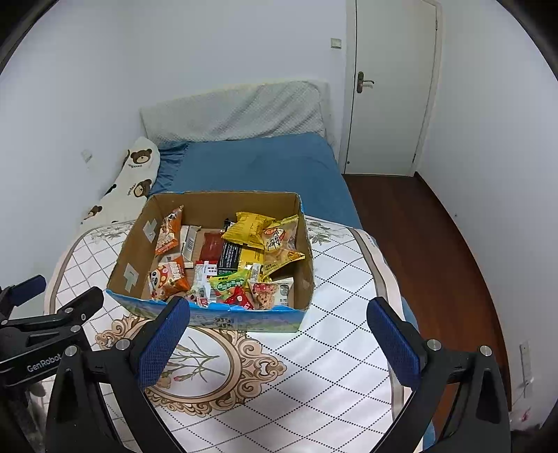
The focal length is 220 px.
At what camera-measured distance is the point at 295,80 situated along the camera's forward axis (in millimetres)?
1431

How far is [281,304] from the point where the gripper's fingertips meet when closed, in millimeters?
274

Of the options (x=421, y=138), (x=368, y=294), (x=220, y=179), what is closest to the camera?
(x=368, y=294)

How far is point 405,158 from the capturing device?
211.2 centimetres

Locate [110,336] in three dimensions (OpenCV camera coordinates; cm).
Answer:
(-35.0, 21.3, 32.5)

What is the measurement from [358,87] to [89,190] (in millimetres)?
2263

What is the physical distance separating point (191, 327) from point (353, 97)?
2.060 metres

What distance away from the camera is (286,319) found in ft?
1.082

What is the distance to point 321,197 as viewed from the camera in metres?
1.070

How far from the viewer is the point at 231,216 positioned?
51.5 cm

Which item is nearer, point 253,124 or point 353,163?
point 253,124

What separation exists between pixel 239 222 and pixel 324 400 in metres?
0.398

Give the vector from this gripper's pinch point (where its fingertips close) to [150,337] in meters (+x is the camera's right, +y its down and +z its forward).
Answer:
(-0.051, 0.005, -0.059)

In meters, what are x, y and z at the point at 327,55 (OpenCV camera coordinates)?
(0.412, -1.430, 1.256)

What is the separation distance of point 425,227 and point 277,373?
2009 millimetres

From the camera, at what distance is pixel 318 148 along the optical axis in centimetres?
145.2

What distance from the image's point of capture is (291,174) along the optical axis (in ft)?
4.014

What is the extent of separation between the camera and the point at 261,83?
1.416 metres

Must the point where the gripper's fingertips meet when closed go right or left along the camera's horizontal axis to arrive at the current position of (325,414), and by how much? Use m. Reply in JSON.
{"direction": "right", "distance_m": 0.089}

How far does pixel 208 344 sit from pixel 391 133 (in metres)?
2.381

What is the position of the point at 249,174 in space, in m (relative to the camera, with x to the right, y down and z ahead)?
(-0.153, -0.353, 1.224)

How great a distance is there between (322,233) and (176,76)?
69.96 inches

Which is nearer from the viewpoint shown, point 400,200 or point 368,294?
point 368,294

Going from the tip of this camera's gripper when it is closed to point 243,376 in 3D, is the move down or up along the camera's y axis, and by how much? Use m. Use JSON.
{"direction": "down", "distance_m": 0.224}

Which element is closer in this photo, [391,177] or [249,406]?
[249,406]

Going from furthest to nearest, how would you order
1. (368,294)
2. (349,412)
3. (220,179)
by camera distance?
(220,179) → (368,294) → (349,412)

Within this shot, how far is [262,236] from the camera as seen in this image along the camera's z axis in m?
0.454
